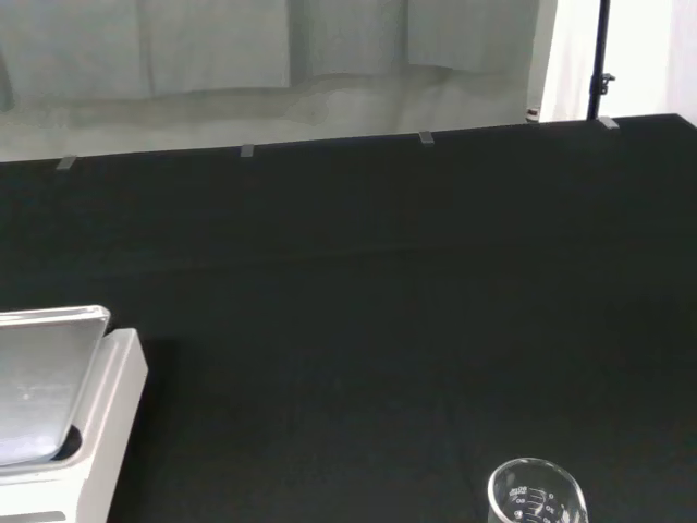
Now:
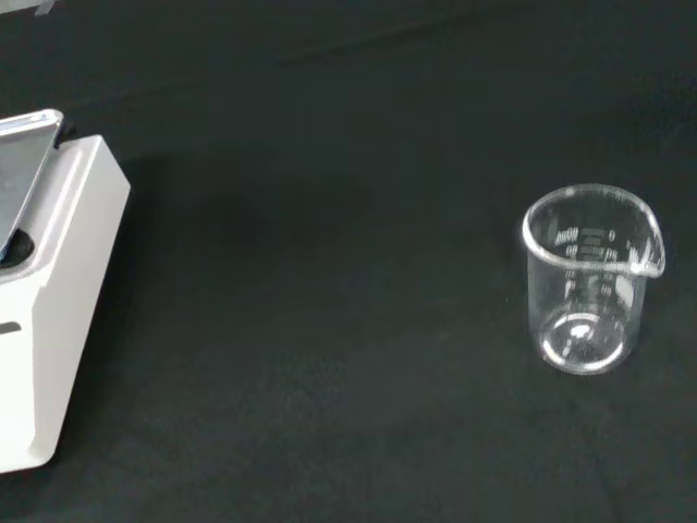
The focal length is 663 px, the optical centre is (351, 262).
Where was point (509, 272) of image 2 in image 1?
[467, 501]
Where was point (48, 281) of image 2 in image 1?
[90, 473]
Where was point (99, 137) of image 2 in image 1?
[133, 331]
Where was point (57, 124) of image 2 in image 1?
[103, 321]
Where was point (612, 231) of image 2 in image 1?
[551, 494]
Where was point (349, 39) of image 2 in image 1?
[341, 250]
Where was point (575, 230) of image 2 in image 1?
[524, 488]
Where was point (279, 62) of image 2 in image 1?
[280, 262]
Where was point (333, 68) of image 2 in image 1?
[327, 275]
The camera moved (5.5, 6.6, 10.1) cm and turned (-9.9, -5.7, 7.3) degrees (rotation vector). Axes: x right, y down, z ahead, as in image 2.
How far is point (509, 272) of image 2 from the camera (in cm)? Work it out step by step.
Match in image 1: (467, 501)
Lens distortion: small
With the camera's turn undone = (467, 501) rotated by (9.9, 5.7, -7.3) degrees = (552, 362)
Parallax in y = 362 - 272 = 90 px
Pixels from centre = 362 - 262 = 100 px
Depth = (focal length * move down - pixels from centre * move ahead) / parallax = (663 * 6.6 - 100 * 10.1) / 90 = (4375.8 - 1010) / 90 = 3365.8 / 90 = 37.4 cm
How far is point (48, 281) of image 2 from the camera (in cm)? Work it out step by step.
Match in image 1: (90, 473)
Lens distortion: small
With the camera's turn undone = (90, 473) rotated by (9.9, 5.7, -7.3) degrees = (192, 373)
Parallax in x = 192 - 48 = 144 px
Pixels from centre = 192 - 351 = -159 px
Depth = (focal length * move right - pixels from centre * move ahead) / parallax = (663 * 5.5 - (-159) * 10.1) / 144 = (3646.5 - (-1605.9)) / 144 = 5252.4 / 144 = 36.5 cm
